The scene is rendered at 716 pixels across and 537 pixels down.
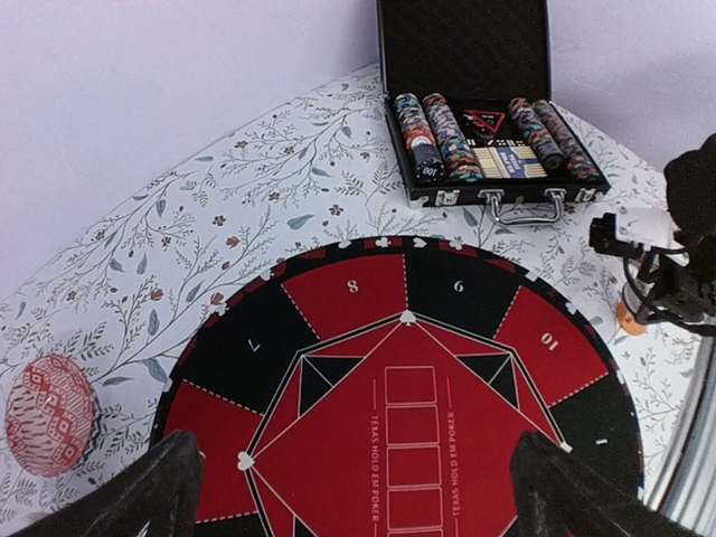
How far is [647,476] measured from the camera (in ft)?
0.867

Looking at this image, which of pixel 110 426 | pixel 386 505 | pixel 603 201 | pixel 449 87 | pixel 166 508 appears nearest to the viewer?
pixel 166 508

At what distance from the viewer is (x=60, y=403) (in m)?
0.291

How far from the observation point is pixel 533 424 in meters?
0.304

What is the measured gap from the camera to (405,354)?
34.7 centimetres

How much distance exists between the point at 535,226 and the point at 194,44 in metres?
0.490

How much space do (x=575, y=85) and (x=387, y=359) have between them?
25.73 inches

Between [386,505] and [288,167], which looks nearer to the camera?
[386,505]

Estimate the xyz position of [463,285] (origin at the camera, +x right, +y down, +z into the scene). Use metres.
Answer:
(0.114, 0.023, 0.388)

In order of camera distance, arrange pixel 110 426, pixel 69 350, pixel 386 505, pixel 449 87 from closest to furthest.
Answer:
pixel 386 505 → pixel 110 426 → pixel 69 350 → pixel 449 87

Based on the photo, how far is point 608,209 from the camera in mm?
460

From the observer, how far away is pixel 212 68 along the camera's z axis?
1.456 ft

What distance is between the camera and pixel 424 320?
366 mm

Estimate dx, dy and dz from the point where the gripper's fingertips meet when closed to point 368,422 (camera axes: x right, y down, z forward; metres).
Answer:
(0.012, 0.085, 0.217)

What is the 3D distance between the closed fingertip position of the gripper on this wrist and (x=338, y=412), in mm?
235

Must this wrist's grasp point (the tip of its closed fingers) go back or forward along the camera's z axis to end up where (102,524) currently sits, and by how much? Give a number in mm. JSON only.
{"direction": "back", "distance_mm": 45}

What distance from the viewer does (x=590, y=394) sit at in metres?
0.317

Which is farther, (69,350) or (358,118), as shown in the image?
(358,118)

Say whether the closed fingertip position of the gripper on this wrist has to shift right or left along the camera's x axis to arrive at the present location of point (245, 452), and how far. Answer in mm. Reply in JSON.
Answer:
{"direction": "left", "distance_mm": 94}

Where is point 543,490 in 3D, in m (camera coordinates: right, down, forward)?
(0.046, 0.056, 0.075)

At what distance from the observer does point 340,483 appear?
28.0 cm

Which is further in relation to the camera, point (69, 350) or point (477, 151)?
point (477, 151)

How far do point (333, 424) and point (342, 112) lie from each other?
452 millimetres

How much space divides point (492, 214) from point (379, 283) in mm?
165

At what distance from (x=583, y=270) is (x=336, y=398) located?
1.057 ft

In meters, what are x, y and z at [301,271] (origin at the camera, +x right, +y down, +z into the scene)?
(-0.056, 0.008, 0.397)

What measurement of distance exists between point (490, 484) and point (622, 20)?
0.723 m
